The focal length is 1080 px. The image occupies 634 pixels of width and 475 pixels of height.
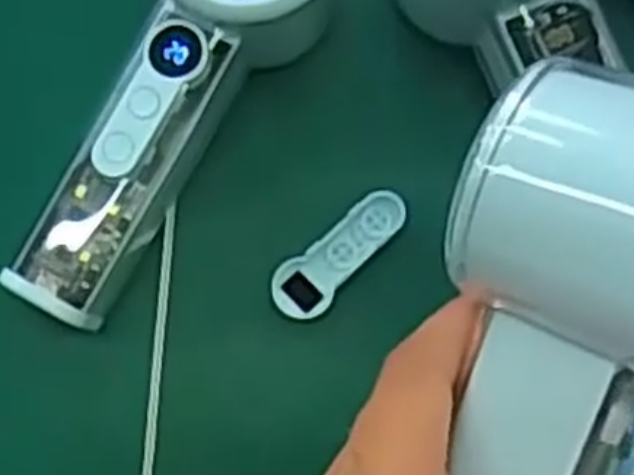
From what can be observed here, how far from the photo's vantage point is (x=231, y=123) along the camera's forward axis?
1.158 ft

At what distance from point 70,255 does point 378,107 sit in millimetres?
114

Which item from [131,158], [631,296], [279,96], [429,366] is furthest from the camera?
[279,96]

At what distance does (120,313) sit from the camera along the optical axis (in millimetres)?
343

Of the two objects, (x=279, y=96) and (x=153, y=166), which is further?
(x=279, y=96)

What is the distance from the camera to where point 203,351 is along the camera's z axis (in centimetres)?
34.4

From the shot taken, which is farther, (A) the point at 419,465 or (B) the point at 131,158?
(B) the point at 131,158

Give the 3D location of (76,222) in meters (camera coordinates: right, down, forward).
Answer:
(-0.071, -0.005, 0.315)

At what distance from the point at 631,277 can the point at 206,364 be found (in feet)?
0.53

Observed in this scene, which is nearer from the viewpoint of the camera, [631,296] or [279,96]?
[631,296]

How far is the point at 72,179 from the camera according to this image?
31.8 cm

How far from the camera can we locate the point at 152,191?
32.1 centimetres

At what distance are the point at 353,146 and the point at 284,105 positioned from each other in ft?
0.09

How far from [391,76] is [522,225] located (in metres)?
0.15

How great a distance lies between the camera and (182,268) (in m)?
0.35

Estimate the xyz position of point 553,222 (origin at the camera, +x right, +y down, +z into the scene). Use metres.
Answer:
(0.046, -0.003, 0.222)

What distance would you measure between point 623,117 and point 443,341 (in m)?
0.06

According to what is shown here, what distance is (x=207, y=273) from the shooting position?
1.136 ft

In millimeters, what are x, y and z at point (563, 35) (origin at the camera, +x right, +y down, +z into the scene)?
(69, -57, 323)

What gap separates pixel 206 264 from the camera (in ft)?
1.14

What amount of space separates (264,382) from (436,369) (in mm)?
105

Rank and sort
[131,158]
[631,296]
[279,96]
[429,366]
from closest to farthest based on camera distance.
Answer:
1. [631,296]
2. [429,366]
3. [131,158]
4. [279,96]

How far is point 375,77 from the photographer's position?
0.36 m
